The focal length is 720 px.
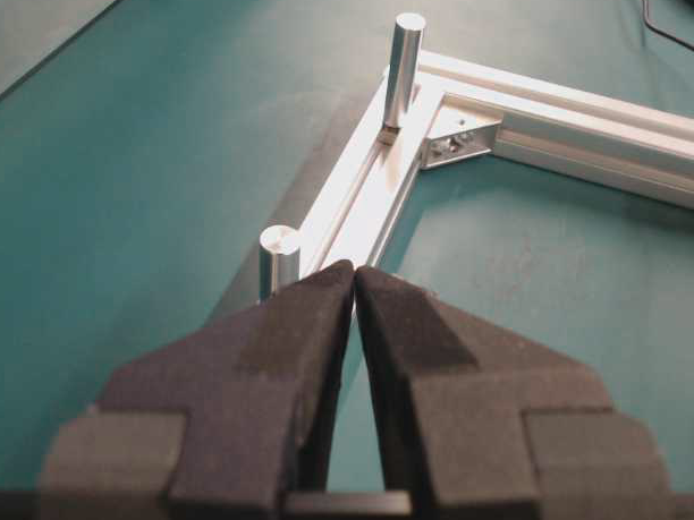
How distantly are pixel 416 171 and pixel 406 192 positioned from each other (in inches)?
0.82

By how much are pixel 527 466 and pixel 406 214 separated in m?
0.277

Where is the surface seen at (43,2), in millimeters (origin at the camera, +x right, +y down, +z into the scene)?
(-174, -148, 407)

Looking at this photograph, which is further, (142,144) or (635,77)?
(635,77)

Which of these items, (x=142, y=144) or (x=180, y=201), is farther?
(x=142, y=144)

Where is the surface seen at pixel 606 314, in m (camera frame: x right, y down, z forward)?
(0.110, 0.023, 0.307)

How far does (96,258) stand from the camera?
30.9 cm

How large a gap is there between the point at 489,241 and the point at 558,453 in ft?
0.881

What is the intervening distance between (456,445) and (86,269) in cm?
26.4

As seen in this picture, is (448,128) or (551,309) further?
(448,128)

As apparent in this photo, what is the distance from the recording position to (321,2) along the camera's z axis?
0.479 metres

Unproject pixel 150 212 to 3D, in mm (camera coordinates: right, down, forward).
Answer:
(-91, -22, 331)

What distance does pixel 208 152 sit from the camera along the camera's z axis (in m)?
0.364

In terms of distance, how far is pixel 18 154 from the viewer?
0.354 metres

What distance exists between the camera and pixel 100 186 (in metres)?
0.341

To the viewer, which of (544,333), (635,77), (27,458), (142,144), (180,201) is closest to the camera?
(27,458)

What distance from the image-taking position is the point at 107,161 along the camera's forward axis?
0.354 meters

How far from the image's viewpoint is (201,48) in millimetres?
431

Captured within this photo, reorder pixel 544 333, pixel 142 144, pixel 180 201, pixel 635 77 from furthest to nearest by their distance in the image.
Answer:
pixel 635 77, pixel 142 144, pixel 180 201, pixel 544 333

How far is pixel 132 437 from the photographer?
7.2 centimetres

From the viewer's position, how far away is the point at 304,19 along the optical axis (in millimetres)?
462

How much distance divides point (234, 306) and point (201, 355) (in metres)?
0.210

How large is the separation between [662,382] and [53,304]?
0.245m
